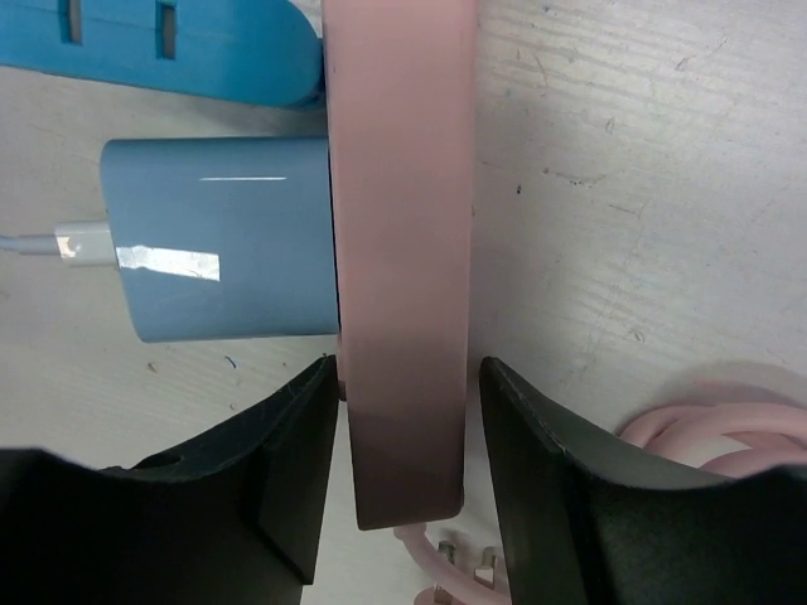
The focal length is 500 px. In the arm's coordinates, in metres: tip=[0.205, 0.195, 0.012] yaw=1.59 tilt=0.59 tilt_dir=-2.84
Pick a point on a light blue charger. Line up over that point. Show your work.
Light blue charger: at (221, 240)
Spot straight below the gripper: (408, 369)
Error right in the picture ≈ -0.033 m
Error up in the picture ≈ 0.045 m
Picture right, in the arm's axes = (cos(yaw), sin(yaw)) = (cos(1.59), sin(1.59)) = (-0.019, 1.000)
Picture up, in the arm's axes = (-sin(yaw), cos(yaw)) = (-1.000, -0.019)
Move = error right * picture right + error up * picture up = -0.033 * (-0.019, 1.000) + 0.045 * (-1.000, -0.019) = (-0.044, -0.034) m
New position = tip + move = (0.205, 0.195) + (-0.044, -0.034) = (0.161, 0.161) m
Length of the move = sqrt((-0.044)^2 + (-0.034)^2) = 0.056 m
Lined up before the move (within 0.02 m)? 0.056 >= 0.02, so no
